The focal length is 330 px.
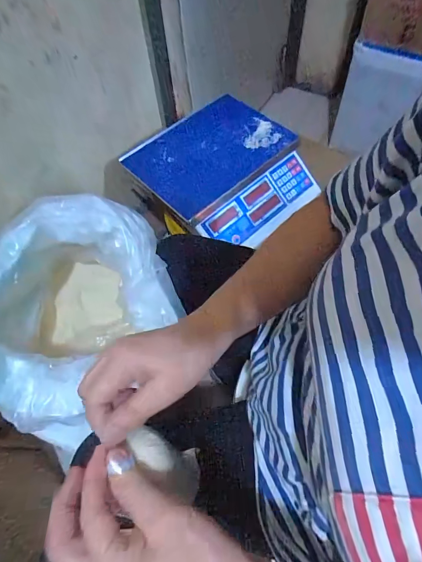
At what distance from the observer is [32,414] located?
452 mm

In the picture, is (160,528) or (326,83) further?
(326,83)

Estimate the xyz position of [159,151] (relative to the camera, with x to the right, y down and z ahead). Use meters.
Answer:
(-0.104, -0.266, 0.676)

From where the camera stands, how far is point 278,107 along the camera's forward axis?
3.914 feet

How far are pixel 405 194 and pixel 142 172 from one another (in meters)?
0.559

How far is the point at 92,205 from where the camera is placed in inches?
21.46

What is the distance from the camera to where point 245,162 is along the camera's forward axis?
0.664 metres

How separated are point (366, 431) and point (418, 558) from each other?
5.5cm

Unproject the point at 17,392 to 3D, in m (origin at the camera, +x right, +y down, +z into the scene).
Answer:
(-0.265, 0.153, 0.464)

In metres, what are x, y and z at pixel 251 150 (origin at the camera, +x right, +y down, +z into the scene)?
(0.083, -0.264, 0.661)

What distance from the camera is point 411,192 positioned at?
0.680 feet

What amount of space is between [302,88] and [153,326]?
1126mm

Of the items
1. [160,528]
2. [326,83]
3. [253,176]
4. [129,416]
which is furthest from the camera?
[326,83]

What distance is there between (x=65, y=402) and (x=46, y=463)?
24.5 cm

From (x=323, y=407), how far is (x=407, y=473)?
0.064 meters

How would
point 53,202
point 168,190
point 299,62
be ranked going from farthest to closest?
point 299,62
point 168,190
point 53,202

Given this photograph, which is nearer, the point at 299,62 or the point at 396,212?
the point at 396,212

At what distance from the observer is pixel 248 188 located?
0.626 m

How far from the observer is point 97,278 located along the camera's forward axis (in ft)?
2.346

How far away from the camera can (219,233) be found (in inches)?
24.32

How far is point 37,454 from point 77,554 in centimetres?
49.3

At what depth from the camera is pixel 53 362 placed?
500 mm

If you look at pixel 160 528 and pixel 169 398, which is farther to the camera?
pixel 169 398
